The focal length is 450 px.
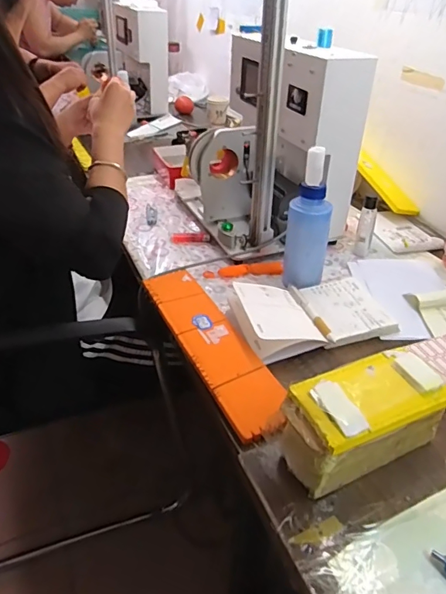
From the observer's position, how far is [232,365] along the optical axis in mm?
594

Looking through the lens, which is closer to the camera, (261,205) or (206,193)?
(261,205)

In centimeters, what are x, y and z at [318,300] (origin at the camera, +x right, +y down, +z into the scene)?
(14.9, 0.4, 70.2)

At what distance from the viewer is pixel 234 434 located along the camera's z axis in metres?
0.525

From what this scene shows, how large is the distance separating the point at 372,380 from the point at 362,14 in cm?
86.4

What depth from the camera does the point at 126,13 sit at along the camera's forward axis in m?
1.422

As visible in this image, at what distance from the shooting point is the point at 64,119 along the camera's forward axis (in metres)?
0.833

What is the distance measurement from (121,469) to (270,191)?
761 millimetres

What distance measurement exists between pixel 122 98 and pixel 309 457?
60.8 centimetres

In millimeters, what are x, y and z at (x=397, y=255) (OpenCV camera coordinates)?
(329, -80, 846)

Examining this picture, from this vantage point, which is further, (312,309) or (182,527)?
(182,527)

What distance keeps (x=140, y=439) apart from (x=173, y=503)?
0.163 m

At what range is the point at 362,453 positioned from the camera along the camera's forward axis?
44.2cm

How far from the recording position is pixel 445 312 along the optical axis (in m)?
0.697

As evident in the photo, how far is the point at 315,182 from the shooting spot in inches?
26.20

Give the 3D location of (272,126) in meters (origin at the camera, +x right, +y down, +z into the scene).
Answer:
(0.078, -0.266, 0.687)

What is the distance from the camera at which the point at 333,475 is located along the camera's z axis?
1.451 ft

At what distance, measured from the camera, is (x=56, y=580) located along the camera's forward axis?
101.2cm

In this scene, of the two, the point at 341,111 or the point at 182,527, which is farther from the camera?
the point at 182,527

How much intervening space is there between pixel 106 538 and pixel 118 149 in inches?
33.56

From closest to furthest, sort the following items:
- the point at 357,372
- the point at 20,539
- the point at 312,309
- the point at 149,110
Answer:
the point at 357,372
the point at 312,309
the point at 20,539
the point at 149,110

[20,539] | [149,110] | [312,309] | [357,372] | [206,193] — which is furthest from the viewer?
[149,110]

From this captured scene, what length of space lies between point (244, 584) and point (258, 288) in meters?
0.690
